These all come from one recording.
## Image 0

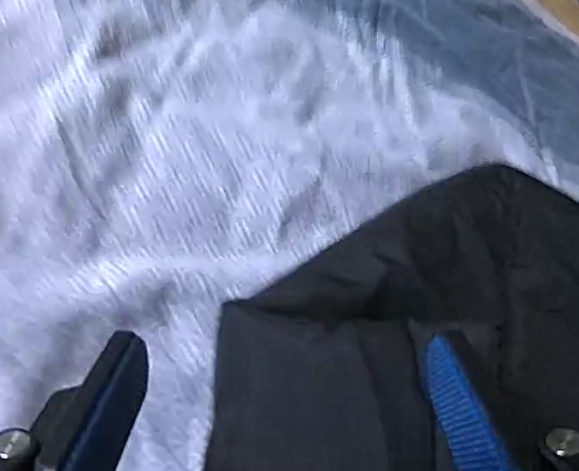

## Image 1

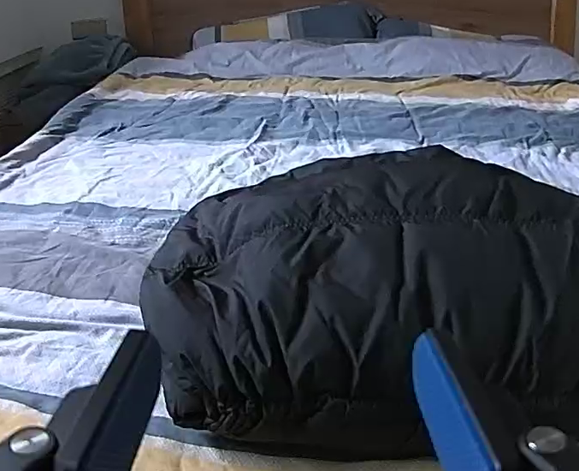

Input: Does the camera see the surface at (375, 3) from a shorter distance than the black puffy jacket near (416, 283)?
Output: No
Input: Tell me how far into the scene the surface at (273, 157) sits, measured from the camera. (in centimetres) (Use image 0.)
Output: 23.8 cm
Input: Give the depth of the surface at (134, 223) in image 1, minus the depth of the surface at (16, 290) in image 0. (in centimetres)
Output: 62.9 cm
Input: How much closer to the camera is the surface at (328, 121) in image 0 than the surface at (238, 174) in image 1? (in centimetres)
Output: 66.7 cm
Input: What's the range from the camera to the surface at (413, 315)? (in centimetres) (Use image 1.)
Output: 37.8 cm
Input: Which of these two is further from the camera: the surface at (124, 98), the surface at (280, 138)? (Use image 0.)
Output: The surface at (280, 138)
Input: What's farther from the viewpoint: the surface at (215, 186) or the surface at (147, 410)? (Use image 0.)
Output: The surface at (215, 186)
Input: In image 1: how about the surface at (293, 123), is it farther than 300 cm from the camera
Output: No
